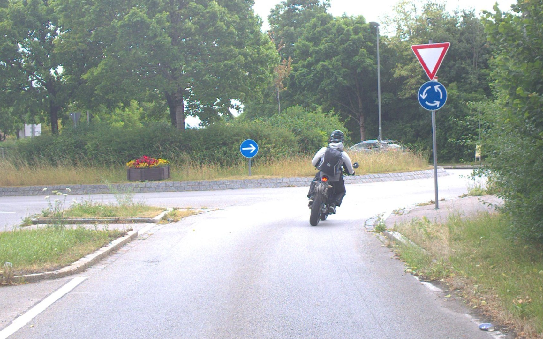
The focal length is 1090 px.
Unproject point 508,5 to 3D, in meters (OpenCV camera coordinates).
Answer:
(3.02, -2.07, 13.90)

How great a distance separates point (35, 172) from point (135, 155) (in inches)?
140

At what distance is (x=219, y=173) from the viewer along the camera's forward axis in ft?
119

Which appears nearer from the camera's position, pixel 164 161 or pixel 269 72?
pixel 164 161

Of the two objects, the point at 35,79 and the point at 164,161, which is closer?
the point at 164,161

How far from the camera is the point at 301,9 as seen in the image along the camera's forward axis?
262 feet

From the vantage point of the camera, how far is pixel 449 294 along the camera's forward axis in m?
11.3

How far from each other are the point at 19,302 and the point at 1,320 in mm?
1039

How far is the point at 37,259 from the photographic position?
12.5 metres

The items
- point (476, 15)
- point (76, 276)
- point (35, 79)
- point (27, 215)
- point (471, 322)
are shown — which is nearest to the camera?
point (471, 322)

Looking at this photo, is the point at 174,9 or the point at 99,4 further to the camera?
the point at 174,9

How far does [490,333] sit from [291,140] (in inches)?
1200

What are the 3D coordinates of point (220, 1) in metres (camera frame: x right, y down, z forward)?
(-1.71, -5.60, 36.64)

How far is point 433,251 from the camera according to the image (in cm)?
1355

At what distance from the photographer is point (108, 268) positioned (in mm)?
13550

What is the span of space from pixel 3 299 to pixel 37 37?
3163 centimetres

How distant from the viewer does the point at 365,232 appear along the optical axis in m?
18.4

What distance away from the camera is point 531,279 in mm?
11839

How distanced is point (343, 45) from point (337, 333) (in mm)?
57028

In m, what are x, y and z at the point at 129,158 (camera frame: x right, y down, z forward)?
(-4.94, -0.38, 38.15)

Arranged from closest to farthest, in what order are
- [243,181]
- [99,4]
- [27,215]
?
[27,215] → [243,181] → [99,4]

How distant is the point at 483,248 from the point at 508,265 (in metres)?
1.61

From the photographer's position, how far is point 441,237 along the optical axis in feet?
54.0
